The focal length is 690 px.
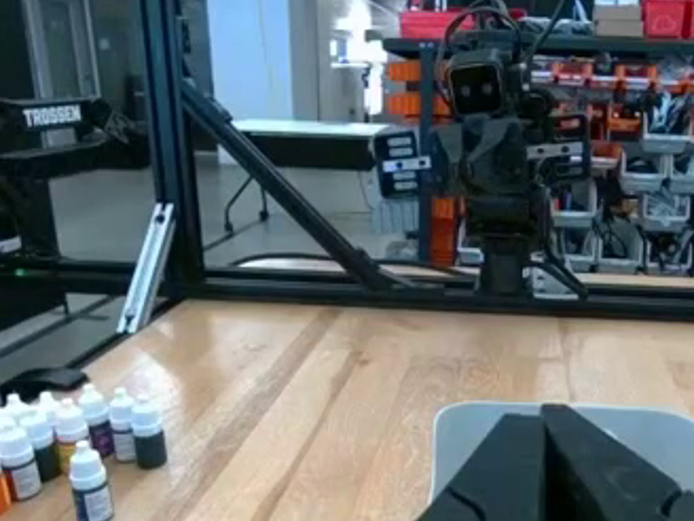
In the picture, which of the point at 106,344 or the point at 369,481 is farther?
the point at 106,344

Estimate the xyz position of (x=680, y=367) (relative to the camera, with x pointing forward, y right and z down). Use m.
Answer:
(0.578, 0.302, 0.096)

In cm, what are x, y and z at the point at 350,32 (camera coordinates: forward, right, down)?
(464.4, 4.3, -147.1)

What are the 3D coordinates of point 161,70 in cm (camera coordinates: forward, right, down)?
(75.7, -18.2, -19.0)

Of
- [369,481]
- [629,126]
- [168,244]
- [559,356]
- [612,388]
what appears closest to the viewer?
[369,481]

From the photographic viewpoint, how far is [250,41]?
4779 mm

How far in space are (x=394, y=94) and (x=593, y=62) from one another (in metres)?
0.892

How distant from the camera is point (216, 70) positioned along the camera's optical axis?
4876 mm

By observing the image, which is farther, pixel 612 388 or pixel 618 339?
pixel 618 339

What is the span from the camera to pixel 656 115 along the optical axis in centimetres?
208.2

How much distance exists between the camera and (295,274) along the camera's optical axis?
836 mm

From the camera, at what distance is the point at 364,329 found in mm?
701

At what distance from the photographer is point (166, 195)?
78.4cm

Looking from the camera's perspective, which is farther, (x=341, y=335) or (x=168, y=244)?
(x=168, y=244)

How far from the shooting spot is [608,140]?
2.171m

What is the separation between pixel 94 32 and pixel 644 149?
11.267 feet

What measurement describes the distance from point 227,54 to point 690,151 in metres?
3.469

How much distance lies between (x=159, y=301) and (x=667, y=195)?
182.2 cm

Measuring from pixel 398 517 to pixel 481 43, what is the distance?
0.414 meters

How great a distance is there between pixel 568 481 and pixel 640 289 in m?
0.737

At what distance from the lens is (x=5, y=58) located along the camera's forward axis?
9.422 feet

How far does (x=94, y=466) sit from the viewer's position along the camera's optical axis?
1.330ft

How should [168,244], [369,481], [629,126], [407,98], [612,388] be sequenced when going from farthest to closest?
[407,98] → [629,126] → [168,244] → [612,388] → [369,481]
